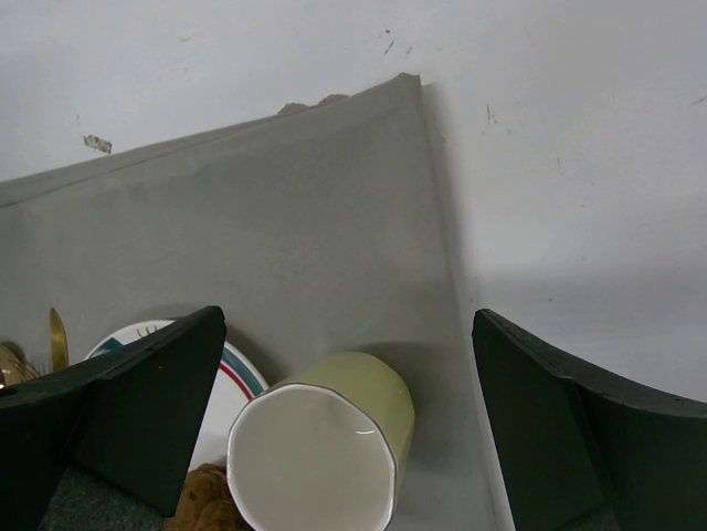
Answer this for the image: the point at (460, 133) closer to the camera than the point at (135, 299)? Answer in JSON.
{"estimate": true}
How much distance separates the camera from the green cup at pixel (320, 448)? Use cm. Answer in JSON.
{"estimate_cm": 26.3}
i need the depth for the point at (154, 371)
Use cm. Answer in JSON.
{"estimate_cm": 10.4}
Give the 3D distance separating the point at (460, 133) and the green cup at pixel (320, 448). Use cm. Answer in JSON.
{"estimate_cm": 22.2}
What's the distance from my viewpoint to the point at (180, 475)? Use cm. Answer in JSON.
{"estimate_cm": 11.8}
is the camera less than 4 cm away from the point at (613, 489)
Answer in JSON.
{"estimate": false}
